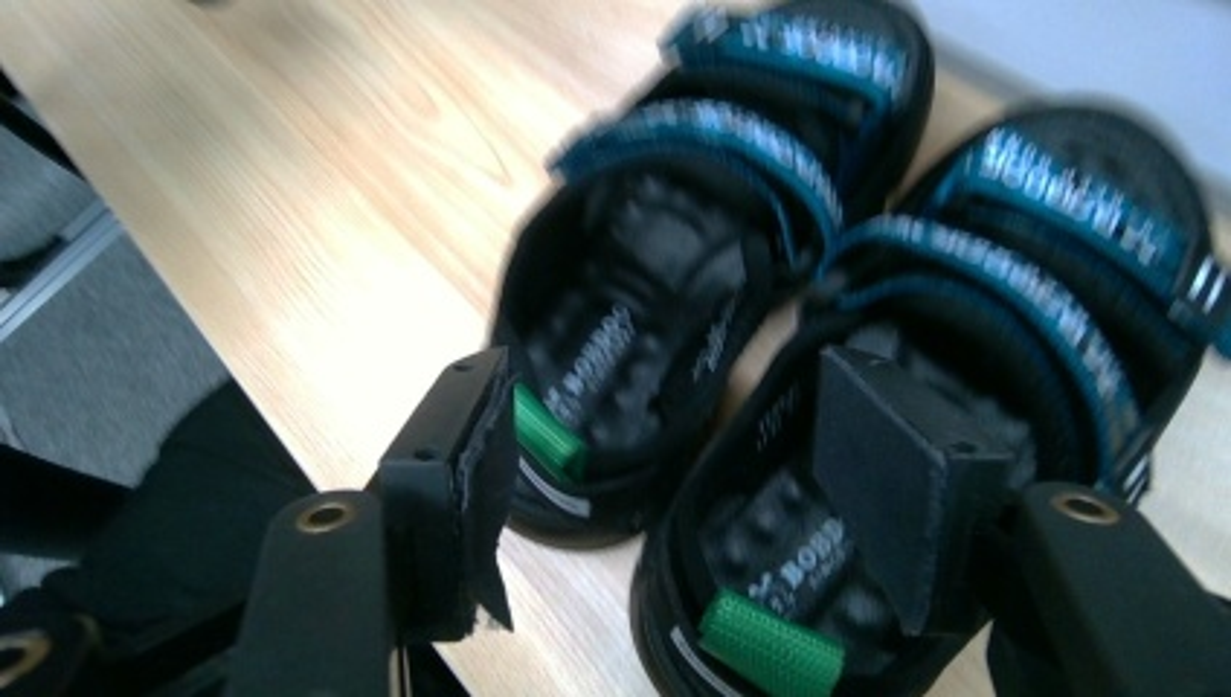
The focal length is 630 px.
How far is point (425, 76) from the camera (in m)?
0.26
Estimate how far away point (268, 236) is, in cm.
25.5
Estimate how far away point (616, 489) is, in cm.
16.2
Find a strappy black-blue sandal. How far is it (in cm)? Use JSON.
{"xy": [680, 230], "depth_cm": 18.7}
